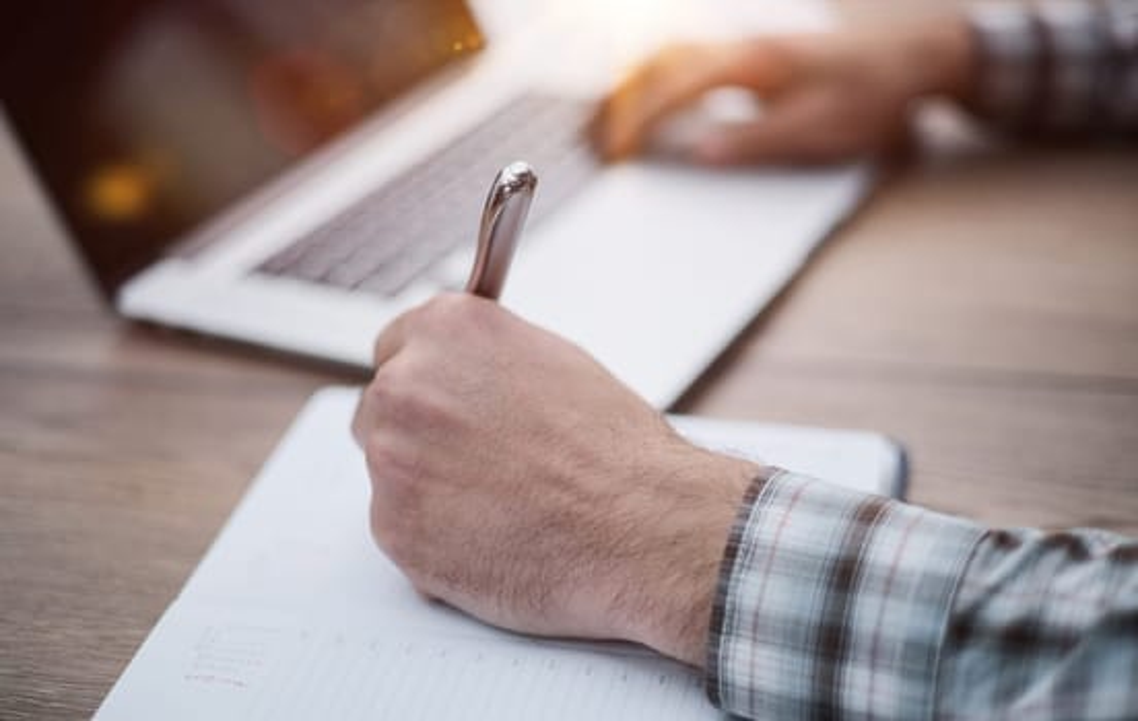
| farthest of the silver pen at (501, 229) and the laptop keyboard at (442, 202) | The laptop keyboard |
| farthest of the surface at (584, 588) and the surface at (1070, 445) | The surface at (1070, 445) |
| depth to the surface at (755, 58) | 833mm |
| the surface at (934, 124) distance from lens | 880mm |
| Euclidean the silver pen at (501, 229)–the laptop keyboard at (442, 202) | 209mm |
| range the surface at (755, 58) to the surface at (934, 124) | 109mm |
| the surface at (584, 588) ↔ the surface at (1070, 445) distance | 202mm |
